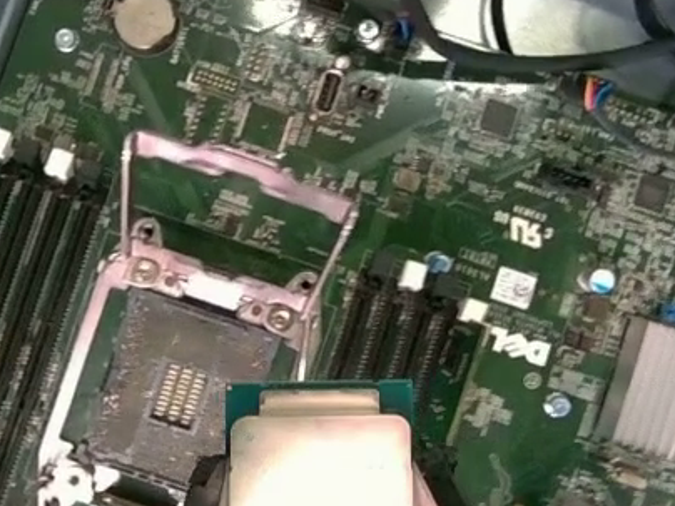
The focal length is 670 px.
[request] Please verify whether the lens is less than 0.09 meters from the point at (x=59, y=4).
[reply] no
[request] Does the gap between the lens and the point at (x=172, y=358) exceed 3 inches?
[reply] yes
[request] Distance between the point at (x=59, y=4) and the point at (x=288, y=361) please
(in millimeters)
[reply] 141
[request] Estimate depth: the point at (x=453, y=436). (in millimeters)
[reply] 227
